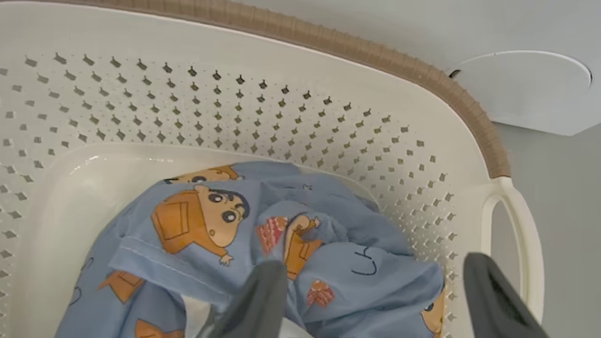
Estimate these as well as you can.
**Estimate depth: the point at 180,113.**
28.8 cm

**How far off is the point at 204,203 from whoever took this picture?**
24.4 cm

**Could you estimate how far the point at 297,238 is from the camera?**
23.4 cm

**Q: distance between the point at 420,225 and the point at 207,302?**
13.1 cm

